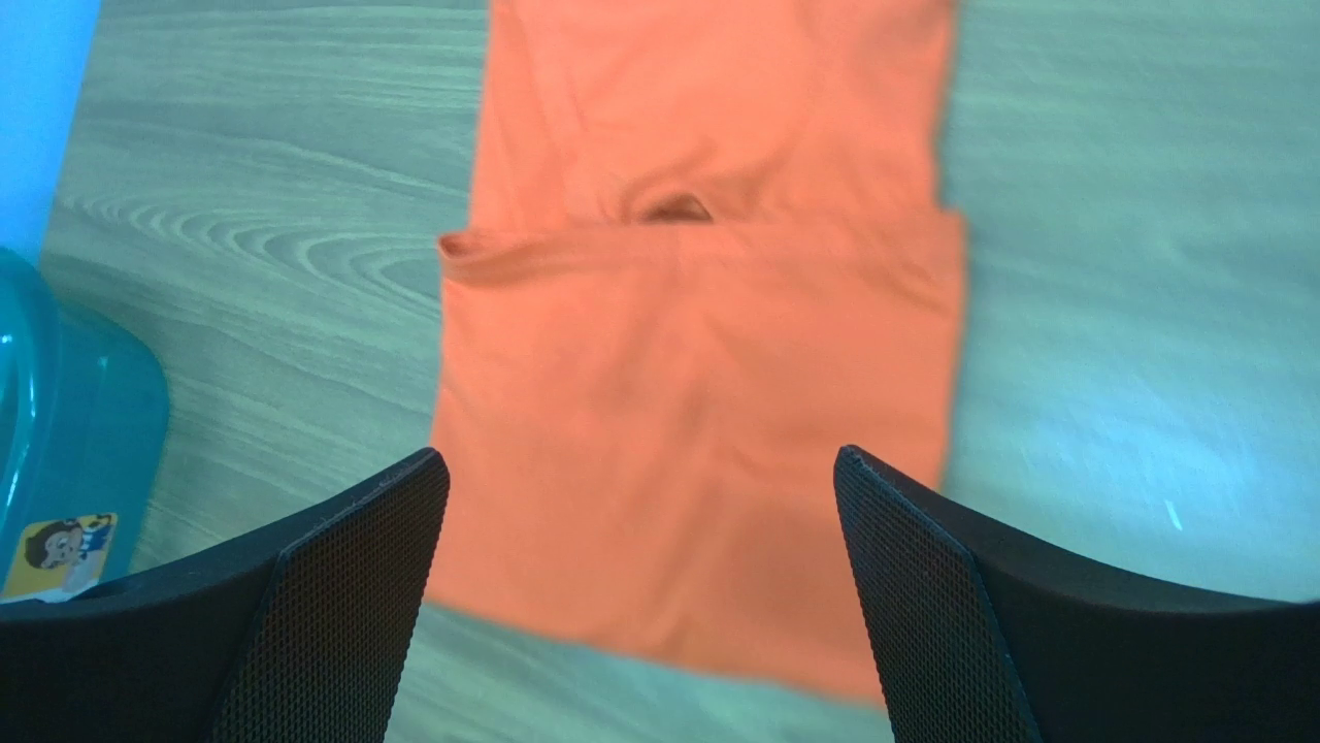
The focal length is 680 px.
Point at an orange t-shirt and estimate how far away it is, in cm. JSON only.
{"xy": [697, 465], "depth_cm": 27.1}
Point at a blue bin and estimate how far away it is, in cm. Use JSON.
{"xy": [63, 388], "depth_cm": 33.8}
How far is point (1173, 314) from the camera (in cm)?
23.2
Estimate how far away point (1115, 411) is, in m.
0.235
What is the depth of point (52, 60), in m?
0.486
